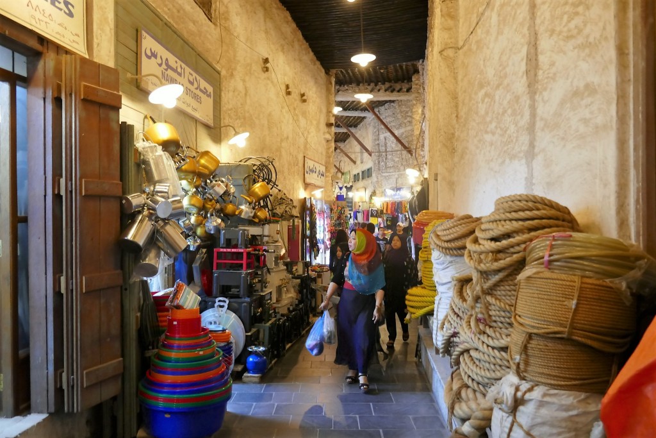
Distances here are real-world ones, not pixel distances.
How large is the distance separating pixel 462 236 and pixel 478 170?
1.73m

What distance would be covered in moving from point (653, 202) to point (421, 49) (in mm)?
9087

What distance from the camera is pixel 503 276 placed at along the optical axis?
210 cm

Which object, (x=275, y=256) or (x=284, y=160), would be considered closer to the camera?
(x=275, y=256)

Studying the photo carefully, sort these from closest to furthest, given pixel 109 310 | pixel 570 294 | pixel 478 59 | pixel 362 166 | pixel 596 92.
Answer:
pixel 570 294 → pixel 596 92 → pixel 109 310 → pixel 478 59 → pixel 362 166

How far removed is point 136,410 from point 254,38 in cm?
565

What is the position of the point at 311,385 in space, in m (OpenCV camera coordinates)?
(-0.18, 1.75, 4.55)

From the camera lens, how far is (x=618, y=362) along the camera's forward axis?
5.49 ft

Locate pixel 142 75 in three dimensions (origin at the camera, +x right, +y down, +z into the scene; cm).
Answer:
(-163, -126, 381)

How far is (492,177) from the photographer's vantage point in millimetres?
3820

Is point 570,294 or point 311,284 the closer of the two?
point 570,294

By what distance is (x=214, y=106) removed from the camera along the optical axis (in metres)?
5.52

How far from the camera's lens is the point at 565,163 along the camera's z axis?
2.40m

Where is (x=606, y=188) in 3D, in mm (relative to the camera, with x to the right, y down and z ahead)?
(1297, -143, 2016)

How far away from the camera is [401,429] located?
3508 millimetres

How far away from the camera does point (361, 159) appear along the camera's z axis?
71.0 feet

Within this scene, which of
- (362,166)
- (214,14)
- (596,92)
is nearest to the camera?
(596,92)

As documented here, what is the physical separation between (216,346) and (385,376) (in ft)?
7.12

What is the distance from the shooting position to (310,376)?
4852mm

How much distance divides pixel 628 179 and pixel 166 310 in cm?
328

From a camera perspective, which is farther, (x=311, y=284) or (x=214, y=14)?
(x=311, y=284)

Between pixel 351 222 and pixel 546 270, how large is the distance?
15.6 metres

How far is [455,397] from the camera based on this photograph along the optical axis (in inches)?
92.0
